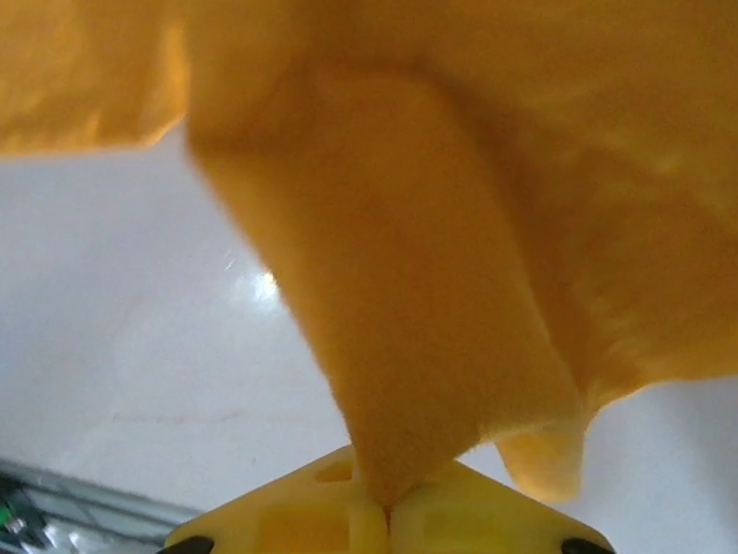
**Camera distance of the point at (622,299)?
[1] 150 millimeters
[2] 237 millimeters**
[1]

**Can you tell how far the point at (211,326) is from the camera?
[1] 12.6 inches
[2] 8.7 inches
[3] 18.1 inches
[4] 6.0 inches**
[2]

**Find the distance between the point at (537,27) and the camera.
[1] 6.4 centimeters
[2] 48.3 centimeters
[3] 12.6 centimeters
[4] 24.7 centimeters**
[3]

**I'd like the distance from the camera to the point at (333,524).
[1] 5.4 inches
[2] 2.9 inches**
[2]

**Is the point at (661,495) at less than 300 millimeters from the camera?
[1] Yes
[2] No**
[1]

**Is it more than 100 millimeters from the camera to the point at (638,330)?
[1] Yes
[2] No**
[1]

